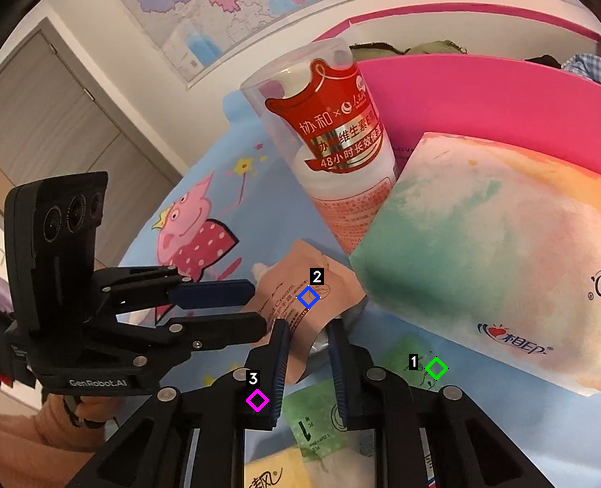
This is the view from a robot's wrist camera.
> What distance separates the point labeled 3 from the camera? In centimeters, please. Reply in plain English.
Close to 6.6 cm.
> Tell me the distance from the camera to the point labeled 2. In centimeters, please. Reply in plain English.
Close to 13.0 cm.
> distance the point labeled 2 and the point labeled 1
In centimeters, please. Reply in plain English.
7.4 cm
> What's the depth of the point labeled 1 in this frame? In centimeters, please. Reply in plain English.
9.1 cm from the camera.
